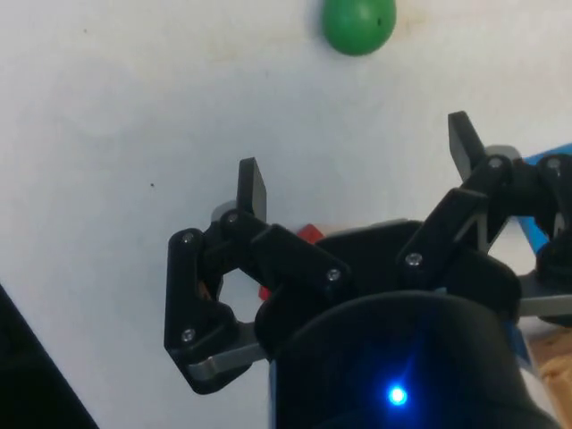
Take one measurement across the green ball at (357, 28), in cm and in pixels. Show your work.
True size ≈ 4.0 cm
Opposite edges: (321, 28), (394, 28)
Size in pixels = 394 - 321 = 73 px
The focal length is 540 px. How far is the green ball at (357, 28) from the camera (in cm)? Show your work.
Distance = focal length * true size / size in pixels = 540 * 4.0 / 73 = 29.6 cm
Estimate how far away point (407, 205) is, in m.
0.400
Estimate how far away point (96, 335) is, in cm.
50.6
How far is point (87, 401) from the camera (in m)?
0.561
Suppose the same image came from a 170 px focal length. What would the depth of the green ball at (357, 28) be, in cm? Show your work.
Distance = focal length * true size / size in pixels = 170 * 4.0 / 73 = 9.3 cm
